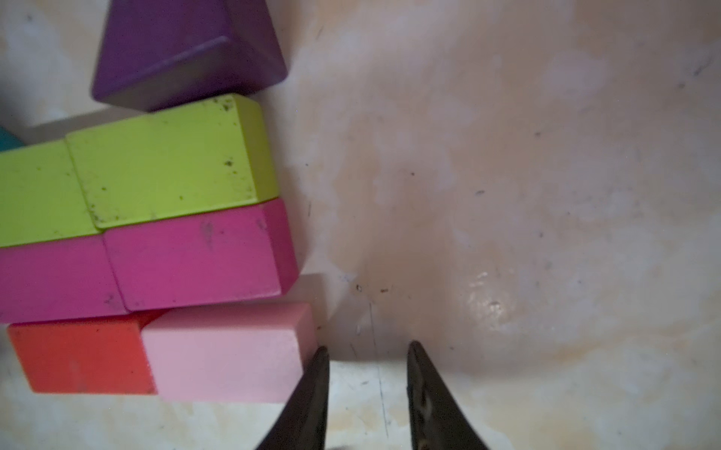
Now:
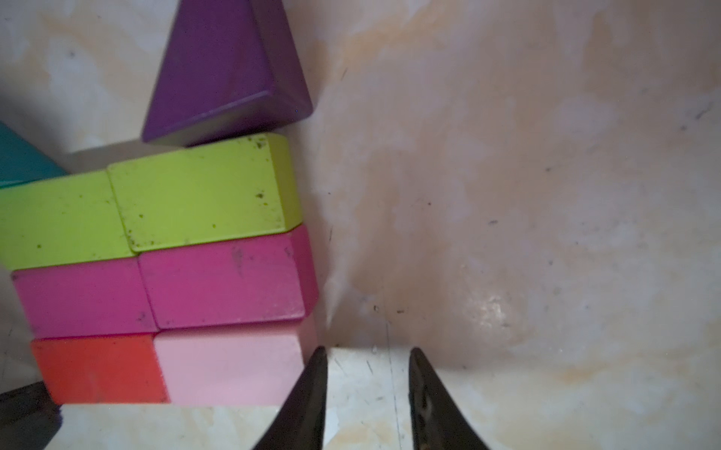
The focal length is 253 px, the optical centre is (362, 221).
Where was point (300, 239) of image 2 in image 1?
[275, 213]
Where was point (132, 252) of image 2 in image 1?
[96, 229]
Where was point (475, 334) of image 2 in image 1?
[463, 313]
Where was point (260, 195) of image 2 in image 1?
[229, 162]
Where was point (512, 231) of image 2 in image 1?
[500, 202]
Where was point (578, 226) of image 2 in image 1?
[570, 195]
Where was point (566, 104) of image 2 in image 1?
[557, 62]
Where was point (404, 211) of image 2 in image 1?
[386, 183]
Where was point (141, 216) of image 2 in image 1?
[104, 189]
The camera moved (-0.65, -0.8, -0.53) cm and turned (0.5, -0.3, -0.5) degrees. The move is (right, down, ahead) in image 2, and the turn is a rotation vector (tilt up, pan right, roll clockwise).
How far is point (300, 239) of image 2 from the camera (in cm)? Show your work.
Match in image 1: (275, 213)
Lens distortion: small
Corrected for the turn = (275, 213) rotated by (-0.5, 0.3, 0.5) degrees = (277, 214)
Disparity in y = 214 - 239 = -25 px
Pixels from centre = 214 - 221 = -7 px
Depth = (focal length · move down - pixels from centre · move ahead) / disparity = (253 · (-0.8) - (-7) · (-0.53)) / (-25) = (-202.4 - 3.71) / (-25) = -206.11 / (-25) = 8.2 cm
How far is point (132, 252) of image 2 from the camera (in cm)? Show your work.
Match in image 1: (96, 229)
Lens distortion: small
Corrected for the turn = (96, 229) rotated by (-0.5, 0.3, 0.5) degrees = (99, 229)
Disparity in x = 99 - 132 = -33 px
Pixels from centre = 99 - 362 = -263 px
Depth = (focal length · move right - pixels from centre · move ahead) / disparity = (253 · (-0.65) - (-263) · (-0.53)) / (-33) = (-164.45 - 139.39) / (-33) = -303.84 / (-33) = 9.2 cm
